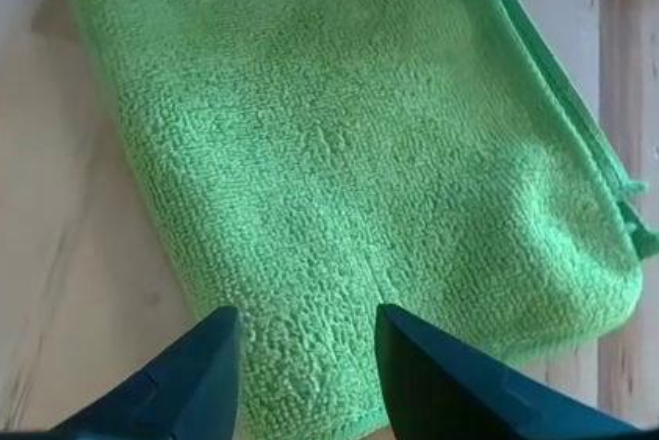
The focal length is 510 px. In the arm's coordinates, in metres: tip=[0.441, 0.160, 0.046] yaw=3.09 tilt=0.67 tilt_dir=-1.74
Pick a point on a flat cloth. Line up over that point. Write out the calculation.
Flat cloth: pixel (382, 144)
Where the gripper would land: (289, 342)
Error right in the picture ≈ 0.034 m
Error up in the picture ≈ 0.067 m
Picture right, in the arm's axes = (cos(yaw), sin(yaw)) = (cos(3.09), sin(3.09)) = (-0.999, 0.052)
Picture up, in the arm's axes = (-sin(yaw), cos(yaw)) = (-0.052, -0.999)
Move = error right · picture right + error up · picture up = 0.034 · (-0.999, 0.052) + 0.067 · (-0.052, -0.999) = (-0.037, -0.065) m
New position = tip + move = (0.441, 0.160) + (-0.037, -0.065) = (0.404, 0.095) m
Length of the move = √((-0.037)² + (-0.065)²) = 0.075 m
Lined up to begin with (within 0.02 m)? 0.075 ≥ 0.02, so no
